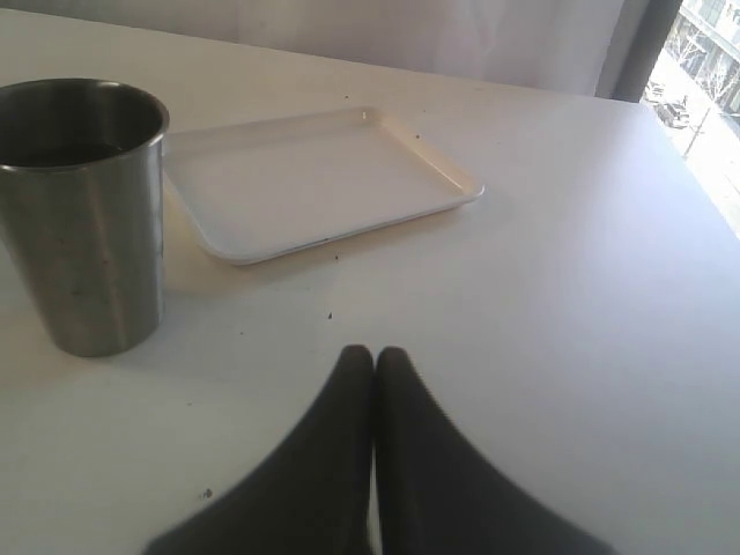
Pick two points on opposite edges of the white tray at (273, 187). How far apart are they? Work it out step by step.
Actual span ≈ 23.3 cm
Edges: (182, 202), (452, 164)
Apparent span = sqrt((452 - 182)^2 + (202 - 164)^2) = 273 px
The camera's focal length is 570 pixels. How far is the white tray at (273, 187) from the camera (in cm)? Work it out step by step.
Depth = focal length * actual span / apparent span = 570 * 23.3 / 273 = 48.6 cm
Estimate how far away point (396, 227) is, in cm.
43.7
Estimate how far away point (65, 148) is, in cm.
29.2
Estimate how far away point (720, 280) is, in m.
0.428
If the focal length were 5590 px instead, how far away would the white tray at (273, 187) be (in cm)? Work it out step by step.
Depth = focal length * actual span / apparent span = 5590 * 23.3 / 273 = 477.1 cm
